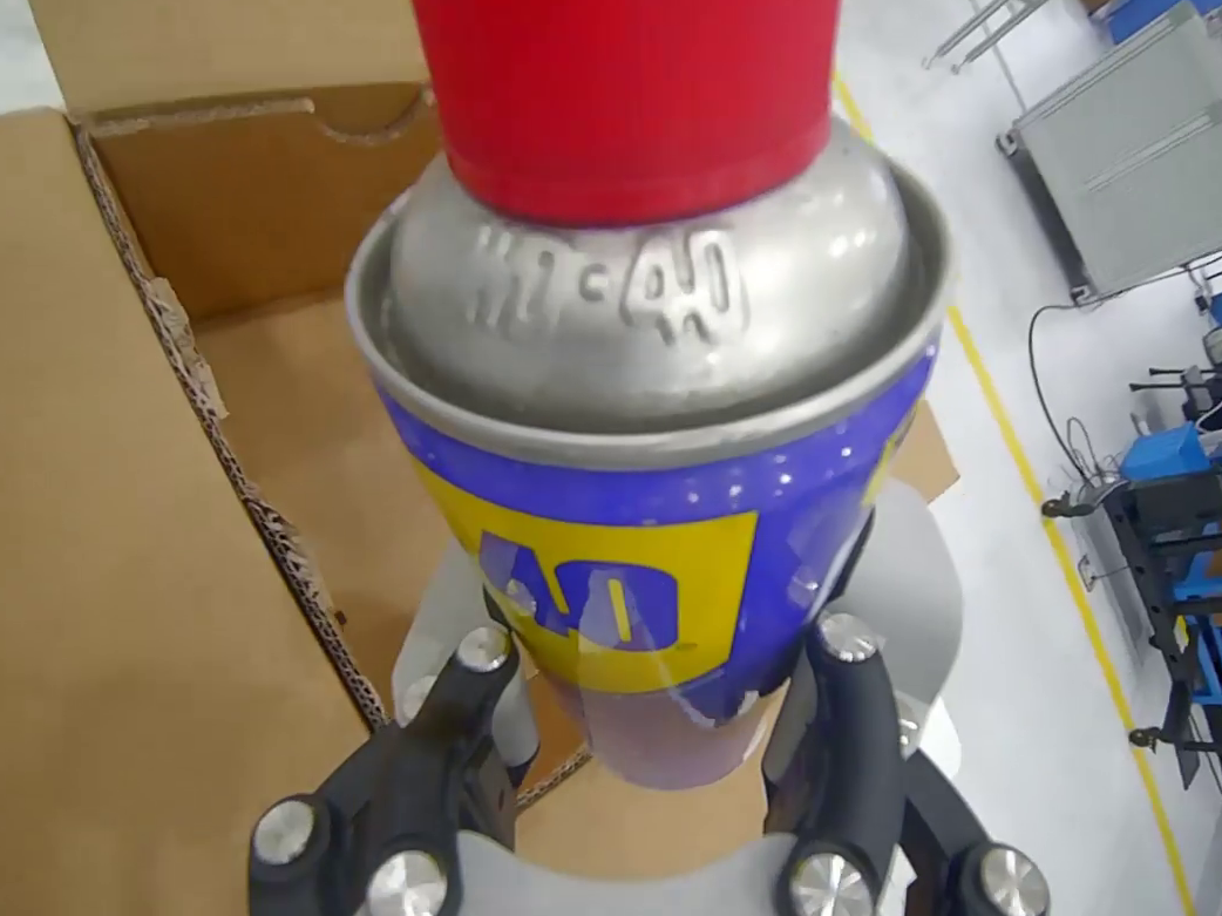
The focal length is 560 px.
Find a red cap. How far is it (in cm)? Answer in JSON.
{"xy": [629, 51], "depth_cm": 4.0}
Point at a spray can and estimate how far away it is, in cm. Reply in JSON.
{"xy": [663, 461], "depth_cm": 5.0}
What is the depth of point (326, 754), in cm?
18.0
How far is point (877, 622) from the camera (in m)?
0.091
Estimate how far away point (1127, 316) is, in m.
3.160
